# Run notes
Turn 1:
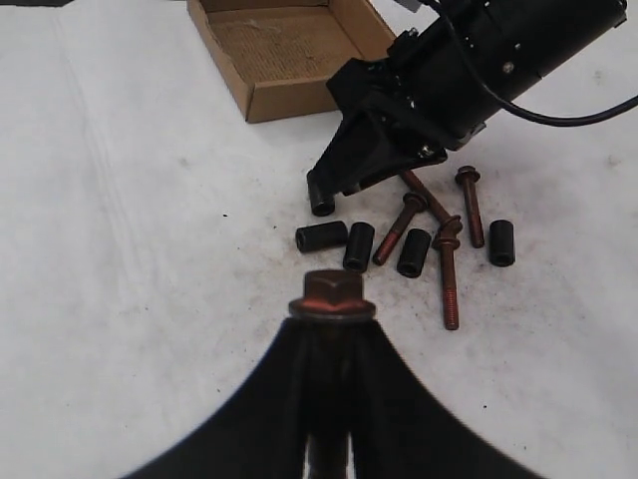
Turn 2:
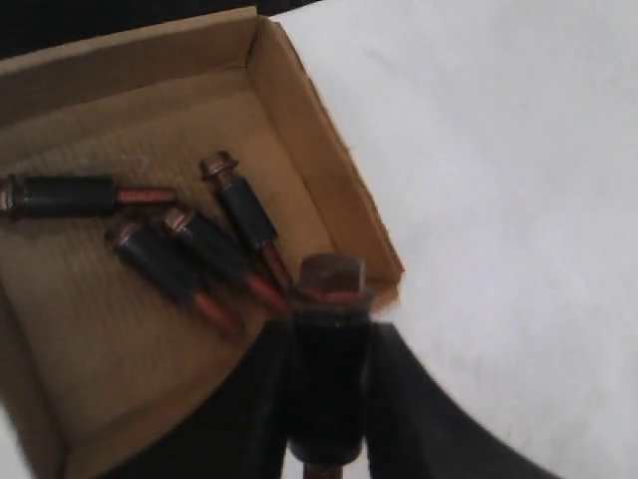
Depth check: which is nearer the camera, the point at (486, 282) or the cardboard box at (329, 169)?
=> The cardboard box at (329, 169)
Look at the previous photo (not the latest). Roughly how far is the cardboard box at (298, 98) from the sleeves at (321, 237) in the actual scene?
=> 13.1 centimeters
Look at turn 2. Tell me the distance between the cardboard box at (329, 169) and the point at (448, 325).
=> 12.0 centimeters
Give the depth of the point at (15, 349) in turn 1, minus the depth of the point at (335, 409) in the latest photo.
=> 15.5 centimeters
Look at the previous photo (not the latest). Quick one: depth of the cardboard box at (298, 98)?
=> 40.2 centimeters
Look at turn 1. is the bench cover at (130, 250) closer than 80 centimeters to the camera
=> Yes
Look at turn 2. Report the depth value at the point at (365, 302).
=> 10.6 centimeters
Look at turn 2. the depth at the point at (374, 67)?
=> 31.4 centimeters
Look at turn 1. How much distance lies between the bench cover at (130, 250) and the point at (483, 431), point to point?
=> 24.2 centimeters
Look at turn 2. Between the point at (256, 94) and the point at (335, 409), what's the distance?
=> 20.2 centimeters
